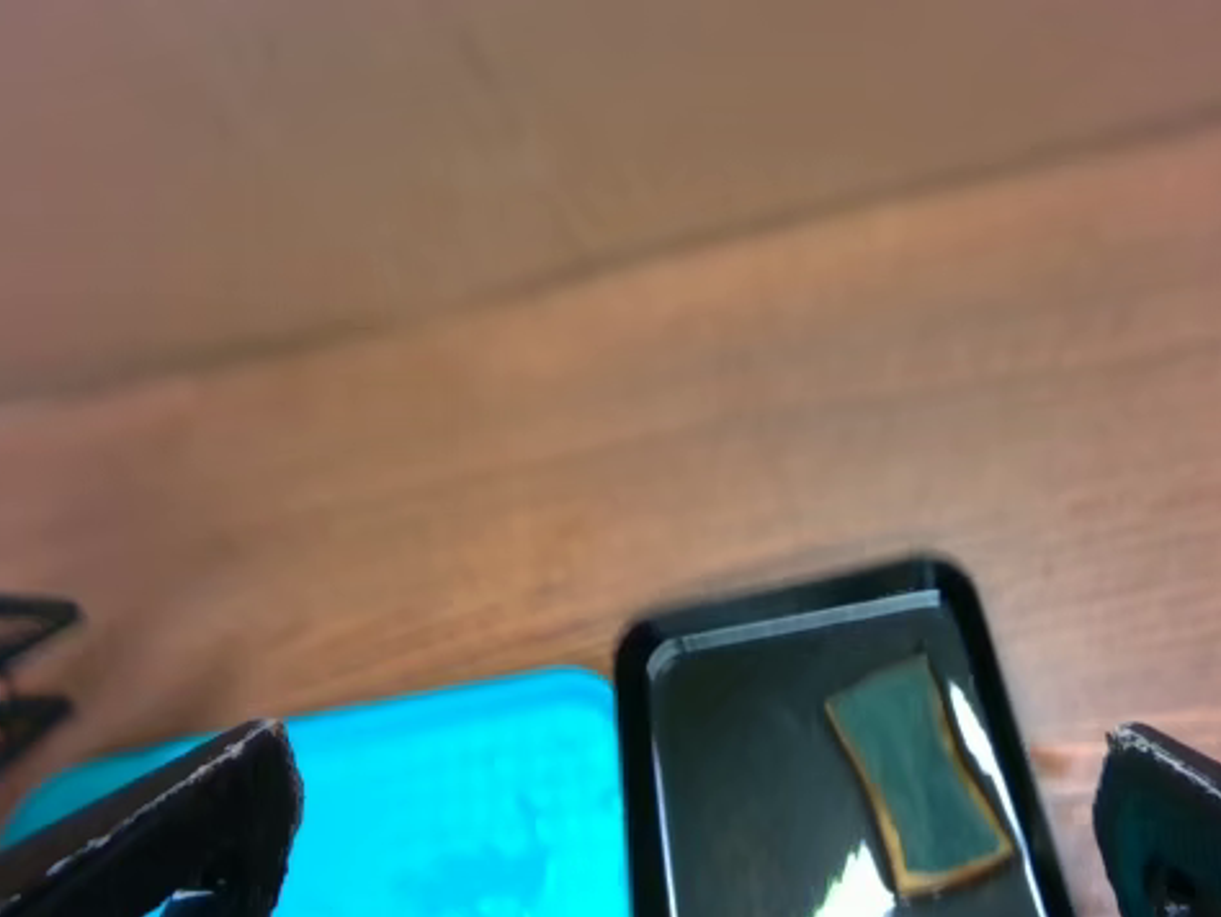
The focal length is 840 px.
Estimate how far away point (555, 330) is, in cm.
62.7
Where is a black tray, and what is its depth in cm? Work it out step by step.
Pixel: (748, 820)
Edge pixels: (625, 771), (1018, 739)
Size in the image = sqrt((1018 - 625)^2 + (771 - 739)^2) = 394 px
Actual size: about 19.7 cm
Depth = focal length * actual size / size in the image = 840 * 19.7 / 394 = 42.0 cm
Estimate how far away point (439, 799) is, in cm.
46.4
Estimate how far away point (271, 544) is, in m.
0.60
